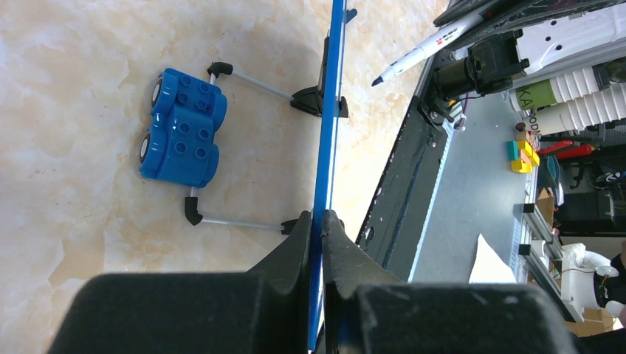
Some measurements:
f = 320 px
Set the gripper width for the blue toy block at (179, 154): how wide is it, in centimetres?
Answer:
My estimate is 4.8 centimetres.
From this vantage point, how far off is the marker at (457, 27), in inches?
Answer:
Close to 7.3 inches.
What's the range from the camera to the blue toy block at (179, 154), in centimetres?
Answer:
24.1 centimetres from the camera.
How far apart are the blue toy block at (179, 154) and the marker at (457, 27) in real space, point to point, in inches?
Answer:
Best guess: 8.2 inches.
